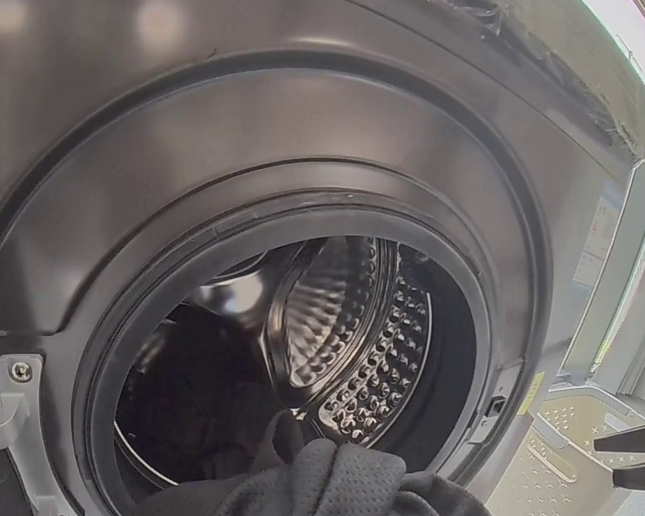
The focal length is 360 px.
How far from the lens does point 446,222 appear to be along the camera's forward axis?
0.22 metres

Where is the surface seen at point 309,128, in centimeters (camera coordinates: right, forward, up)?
(-0.6, 16.9, 6.1)

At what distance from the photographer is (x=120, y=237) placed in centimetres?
14.7

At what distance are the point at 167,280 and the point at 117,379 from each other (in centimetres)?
5.7

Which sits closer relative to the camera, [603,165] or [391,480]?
[391,480]

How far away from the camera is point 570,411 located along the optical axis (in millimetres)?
705

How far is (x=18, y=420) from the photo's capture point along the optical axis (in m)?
0.13

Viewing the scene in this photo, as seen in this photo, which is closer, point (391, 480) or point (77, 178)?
point (391, 480)

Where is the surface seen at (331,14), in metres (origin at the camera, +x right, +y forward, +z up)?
(0.003, 0.152, 0.110)

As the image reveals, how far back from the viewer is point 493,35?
0.604ft

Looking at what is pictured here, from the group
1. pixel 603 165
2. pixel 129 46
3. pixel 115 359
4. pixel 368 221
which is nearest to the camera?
pixel 129 46

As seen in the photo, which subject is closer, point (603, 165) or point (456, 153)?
point (456, 153)

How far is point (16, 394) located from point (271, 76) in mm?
187

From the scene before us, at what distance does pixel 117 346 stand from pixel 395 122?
17.5cm

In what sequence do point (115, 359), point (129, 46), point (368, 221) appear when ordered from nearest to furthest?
1. point (129, 46)
2. point (115, 359)
3. point (368, 221)

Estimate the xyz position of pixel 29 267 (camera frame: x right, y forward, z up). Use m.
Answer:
(-0.125, 0.130, 0.003)

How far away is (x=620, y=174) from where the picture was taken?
0.28 meters

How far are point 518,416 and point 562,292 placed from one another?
142 mm

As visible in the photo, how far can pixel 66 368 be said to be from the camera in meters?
0.14

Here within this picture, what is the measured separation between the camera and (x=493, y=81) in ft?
0.64

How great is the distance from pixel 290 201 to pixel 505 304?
19.5cm

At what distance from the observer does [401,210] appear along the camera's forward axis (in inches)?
7.91
